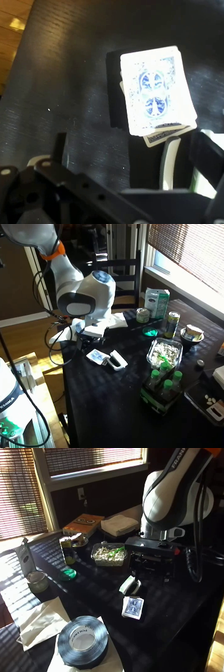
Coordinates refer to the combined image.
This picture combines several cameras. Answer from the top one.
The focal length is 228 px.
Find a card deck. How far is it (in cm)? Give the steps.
Position in the image: (157, 93)
Edge pixels: (149, 50), (166, 140)
Apparent span = √((166 - 149)² + (140 - 50)²) = 92 px
Actual span ≈ 11.2 cm
Distance = focal length · actual span / apparent span = 228 · 11.2 / 92 = 27.8 cm
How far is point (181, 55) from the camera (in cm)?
27.2
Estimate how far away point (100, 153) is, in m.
0.29
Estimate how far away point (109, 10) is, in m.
0.27
